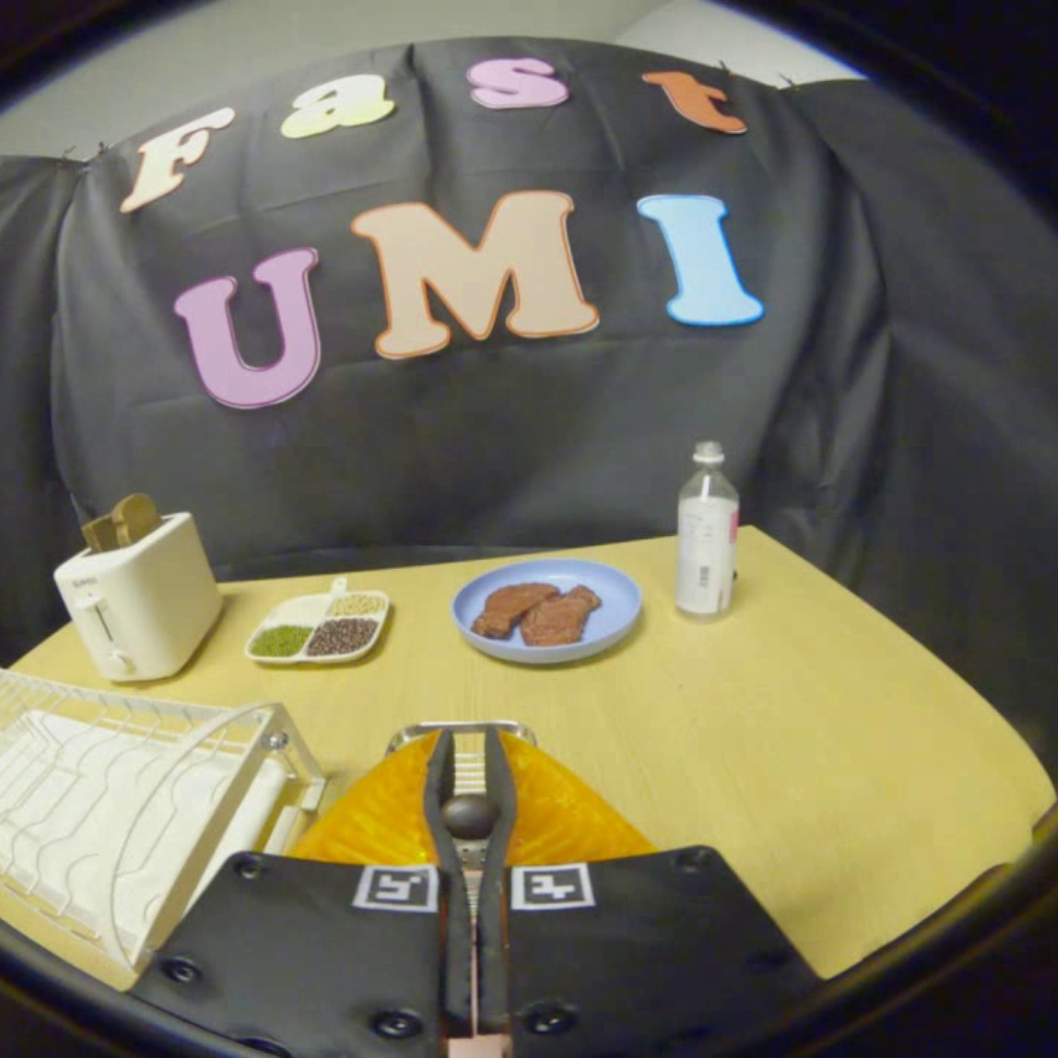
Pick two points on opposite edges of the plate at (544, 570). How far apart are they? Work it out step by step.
Real size ≈ 20.3 cm
Opposite edges: (453, 611), (638, 611)
Size in pixels = 638 - 453 = 185 px
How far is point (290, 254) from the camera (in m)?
0.666
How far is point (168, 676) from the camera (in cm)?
48.6
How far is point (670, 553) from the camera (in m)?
0.618
